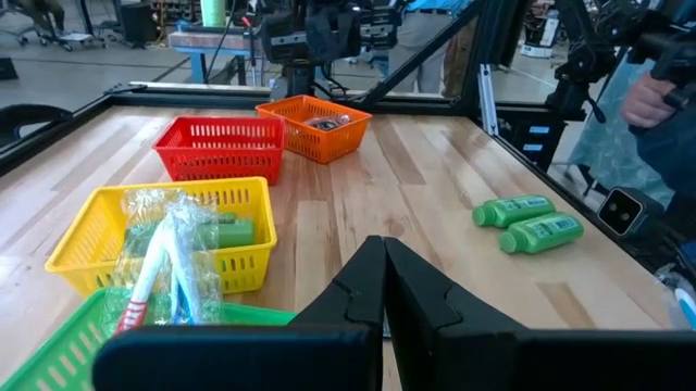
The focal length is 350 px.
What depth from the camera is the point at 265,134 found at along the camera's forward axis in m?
0.52

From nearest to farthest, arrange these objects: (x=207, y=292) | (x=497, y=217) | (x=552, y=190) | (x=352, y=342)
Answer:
(x=352, y=342) < (x=207, y=292) < (x=497, y=217) < (x=552, y=190)

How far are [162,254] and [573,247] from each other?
401 mm

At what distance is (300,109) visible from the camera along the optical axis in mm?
617

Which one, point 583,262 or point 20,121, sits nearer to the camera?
point 583,262

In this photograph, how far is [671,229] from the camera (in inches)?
13.91

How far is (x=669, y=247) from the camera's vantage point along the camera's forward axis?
35.2 centimetres

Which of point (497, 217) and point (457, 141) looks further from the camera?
point (457, 141)

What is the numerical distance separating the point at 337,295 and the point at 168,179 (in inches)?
17.87

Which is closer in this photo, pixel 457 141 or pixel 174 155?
pixel 174 155

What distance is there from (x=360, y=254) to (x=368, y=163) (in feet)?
1.48

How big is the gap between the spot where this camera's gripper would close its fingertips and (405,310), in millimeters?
32

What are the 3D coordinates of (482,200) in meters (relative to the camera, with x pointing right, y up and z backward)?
(0.174, -0.002, -0.462)

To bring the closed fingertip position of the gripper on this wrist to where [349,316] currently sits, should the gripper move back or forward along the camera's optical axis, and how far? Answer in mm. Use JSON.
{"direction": "back", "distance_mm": 48}

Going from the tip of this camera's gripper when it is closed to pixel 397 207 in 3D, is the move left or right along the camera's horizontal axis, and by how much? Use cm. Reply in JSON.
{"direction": "right", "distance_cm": 4.8}

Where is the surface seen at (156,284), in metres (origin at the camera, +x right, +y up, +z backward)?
(-0.120, -0.053, -0.216)

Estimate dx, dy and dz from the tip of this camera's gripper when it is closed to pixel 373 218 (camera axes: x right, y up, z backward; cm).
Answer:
(1.7, -0.4, -29.9)

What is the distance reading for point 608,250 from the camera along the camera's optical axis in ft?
1.26

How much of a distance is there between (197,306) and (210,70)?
179.5cm

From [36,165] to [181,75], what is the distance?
4060 millimetres

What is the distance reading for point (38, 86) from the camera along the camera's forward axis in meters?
3.32

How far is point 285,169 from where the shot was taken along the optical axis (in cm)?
50.1

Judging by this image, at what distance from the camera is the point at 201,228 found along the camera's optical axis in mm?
227

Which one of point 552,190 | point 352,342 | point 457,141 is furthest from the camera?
point 457,141

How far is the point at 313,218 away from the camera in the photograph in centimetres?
40.1

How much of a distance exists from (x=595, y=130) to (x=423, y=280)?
302.2 centimetres

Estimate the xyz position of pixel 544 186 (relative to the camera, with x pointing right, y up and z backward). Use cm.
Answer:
(28.1, 1.8, -50.7)
